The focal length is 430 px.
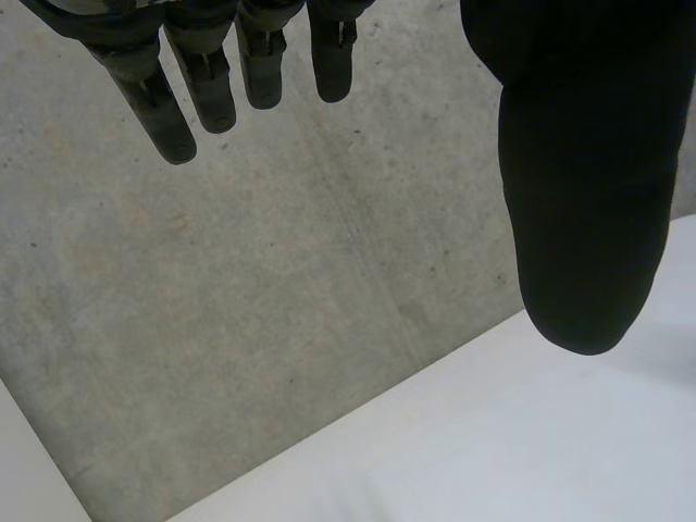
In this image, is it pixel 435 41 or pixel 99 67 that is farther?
pixel 435 41

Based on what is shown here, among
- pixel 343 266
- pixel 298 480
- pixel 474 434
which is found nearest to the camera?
pixel 474 434

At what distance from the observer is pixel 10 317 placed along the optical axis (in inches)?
24.03

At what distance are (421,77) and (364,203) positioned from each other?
0.245 metres

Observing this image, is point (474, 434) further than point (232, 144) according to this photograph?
No

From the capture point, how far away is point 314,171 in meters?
0.705

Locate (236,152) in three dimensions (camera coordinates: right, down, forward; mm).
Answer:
(-178, -177, 674)

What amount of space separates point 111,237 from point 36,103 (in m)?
0.212

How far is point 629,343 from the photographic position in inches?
21.71

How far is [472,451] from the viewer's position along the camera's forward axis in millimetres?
498

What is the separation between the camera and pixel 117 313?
644mm

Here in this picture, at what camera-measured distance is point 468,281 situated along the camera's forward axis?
0.782 metres

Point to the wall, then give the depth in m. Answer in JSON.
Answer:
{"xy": [272, 272], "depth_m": 0.697}

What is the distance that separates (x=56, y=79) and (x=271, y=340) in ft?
1.635

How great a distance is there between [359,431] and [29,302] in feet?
1.718

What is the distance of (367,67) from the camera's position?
2.357ft

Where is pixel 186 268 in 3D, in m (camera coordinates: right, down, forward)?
(-0.253, 0.005, 0.664)

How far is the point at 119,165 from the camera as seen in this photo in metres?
0.634
